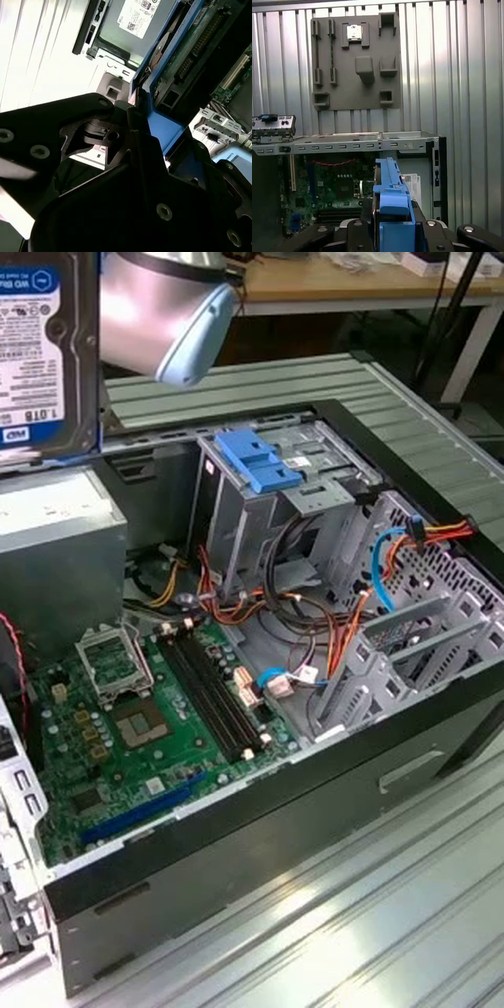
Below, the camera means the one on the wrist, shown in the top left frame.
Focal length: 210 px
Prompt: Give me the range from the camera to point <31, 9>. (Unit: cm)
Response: 43.4 centimeters

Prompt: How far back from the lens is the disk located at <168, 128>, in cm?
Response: 13.1 centimeters

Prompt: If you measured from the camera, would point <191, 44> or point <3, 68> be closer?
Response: point <191, 44>

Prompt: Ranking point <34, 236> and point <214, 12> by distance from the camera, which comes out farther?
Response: point <214, 12>

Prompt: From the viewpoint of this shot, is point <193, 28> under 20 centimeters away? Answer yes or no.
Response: yes

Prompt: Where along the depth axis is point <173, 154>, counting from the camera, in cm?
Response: 13.6 centimeters

